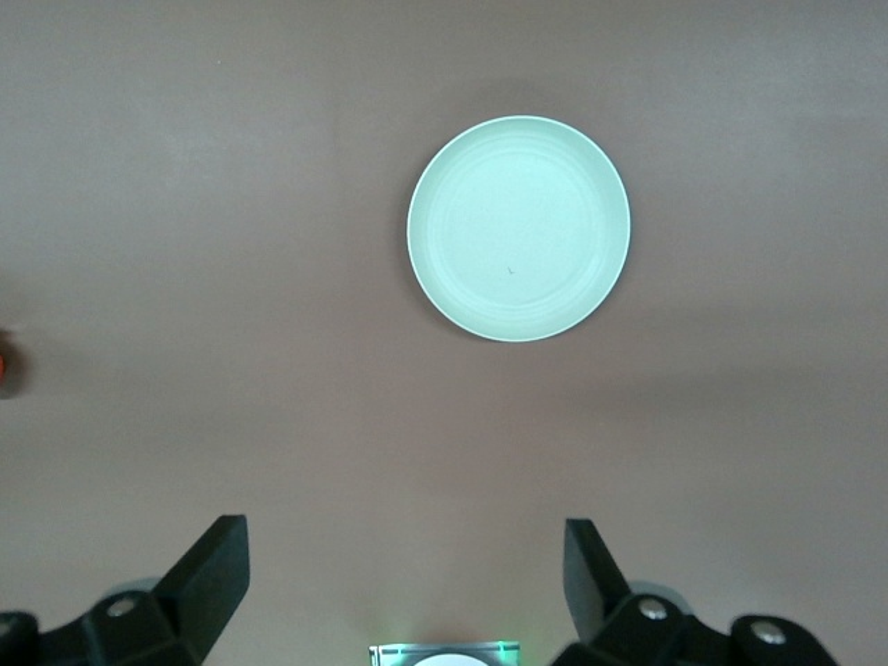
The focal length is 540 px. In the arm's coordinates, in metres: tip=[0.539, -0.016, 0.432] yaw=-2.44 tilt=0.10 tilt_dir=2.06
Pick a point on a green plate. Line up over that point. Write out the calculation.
Green plate: pixel (518, 228)
Where the gripper would land: (441, 308)
Gap right in the picture ≈ 0.080 m
Gap up in the picture ≈ 0.081 m
Picture right, in the arm's axes = (cos(yaw), sin(yaw)) = (cos(-2.44), sin(-2.44)) = (-0.764, -0.645)
Picture up, in the arm's axes = (-sin(yaw), cos(yaw)) = (0.645, -0.764)
Move = gap right × picture right + gap up × picture up = 0.080 × (-0.764, -0.645) + 0.081 × (0.645, -0.764) = (-0.009, -0.113) m
Target = tip + move = (0.539, -0.016) + (-0.009, -0.113) = (0.530, -0.129) m
Length of the move = √((-0.009)² + (-0.113)²) = 0.113 m
Lined up to begin with (within 0.02 m)? 0.113 ≥ 0.02, so no
